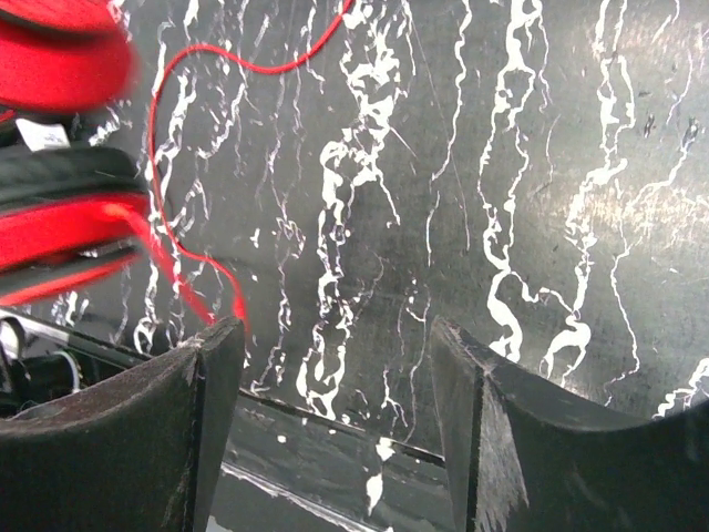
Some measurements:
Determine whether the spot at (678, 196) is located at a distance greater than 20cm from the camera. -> yep
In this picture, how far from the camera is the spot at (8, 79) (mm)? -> 157mm
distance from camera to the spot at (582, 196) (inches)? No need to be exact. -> 12in
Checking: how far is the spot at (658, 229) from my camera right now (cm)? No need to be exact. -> 27cm
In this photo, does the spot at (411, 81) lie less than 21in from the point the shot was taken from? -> yep
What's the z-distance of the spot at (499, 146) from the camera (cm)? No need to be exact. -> 32cm
